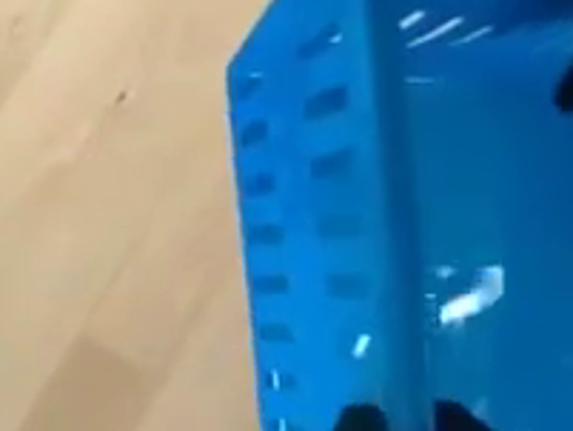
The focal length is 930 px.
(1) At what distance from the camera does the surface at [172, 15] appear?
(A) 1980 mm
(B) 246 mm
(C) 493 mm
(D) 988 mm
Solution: C
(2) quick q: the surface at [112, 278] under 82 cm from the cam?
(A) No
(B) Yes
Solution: B
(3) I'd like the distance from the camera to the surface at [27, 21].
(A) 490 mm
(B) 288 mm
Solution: A
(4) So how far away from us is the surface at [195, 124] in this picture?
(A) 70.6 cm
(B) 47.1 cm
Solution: B
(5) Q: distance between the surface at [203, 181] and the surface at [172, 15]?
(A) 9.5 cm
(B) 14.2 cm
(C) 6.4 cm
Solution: A
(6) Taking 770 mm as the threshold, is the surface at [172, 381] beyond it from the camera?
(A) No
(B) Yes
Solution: A
